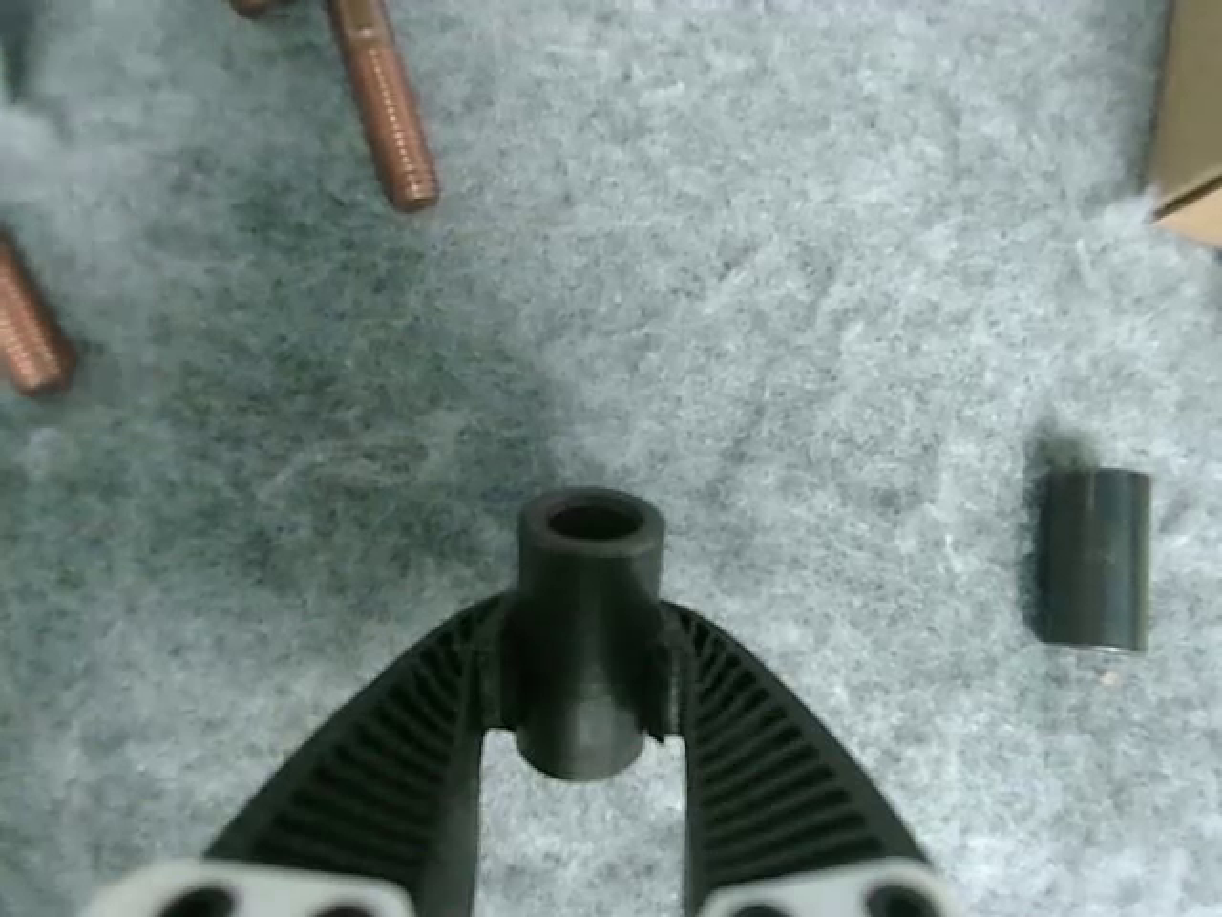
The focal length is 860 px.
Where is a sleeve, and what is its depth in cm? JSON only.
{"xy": [587, 572], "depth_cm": 10.0}
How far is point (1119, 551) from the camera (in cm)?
16.0
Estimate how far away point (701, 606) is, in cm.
15.5
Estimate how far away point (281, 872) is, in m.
0.073
